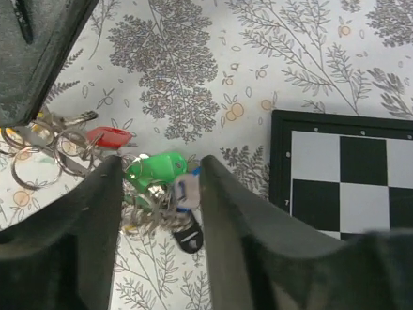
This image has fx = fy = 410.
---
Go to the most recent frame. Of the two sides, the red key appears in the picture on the left.
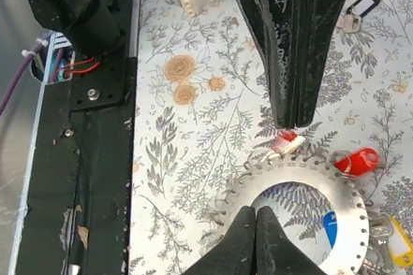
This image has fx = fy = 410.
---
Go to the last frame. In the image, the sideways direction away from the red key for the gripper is left.
